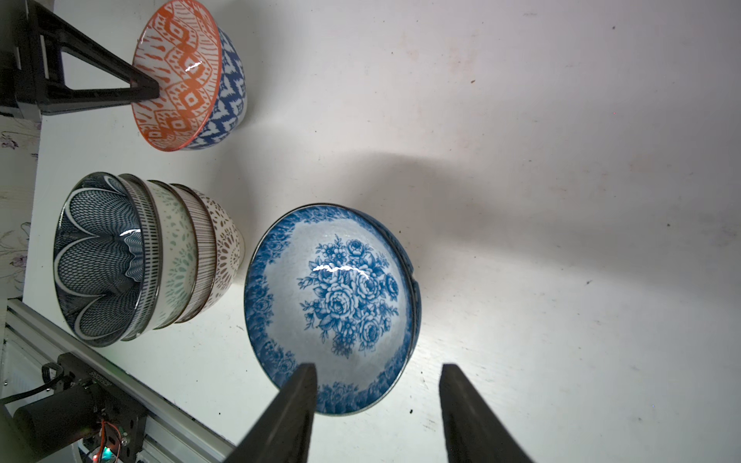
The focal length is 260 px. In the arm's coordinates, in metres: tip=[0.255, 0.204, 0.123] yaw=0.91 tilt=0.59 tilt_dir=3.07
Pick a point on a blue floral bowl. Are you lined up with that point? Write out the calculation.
Blue floral bowl: at (333, 311)
Where the gripper would land: (405, 332)
Error right in the picture ≈ -0.068 m
Error up in the picture ≈ -0.007 m (measured in the arm's xy plane; from this camera angle, the point appears above the landing spot)
Picture right, in the arm's axes = (cos(yaw), sin(yaw)) = (cos(0.91), sin(0.91)) = (0.614, 0.790)
Picture up, in the arm's axes = (-sin(yaw), cos(yaw)) = (-0.790, 0.614)
Move = error right × picture right + error up × picture up = -0.068 × (0.614, 0.790) + (-0.007) × (-0.790, 0.614) = (-0.036, -0.058) m
Goal = tip + move = (0.255, 0.204) + (-0.036, -0.058) = (0.219, 0.146) m
Distance to move = √((-0.036)² + (-0.058)²) = 0.068 m
Lined up (within 0.02 m)? 0.068 ≥ 0.02, so no
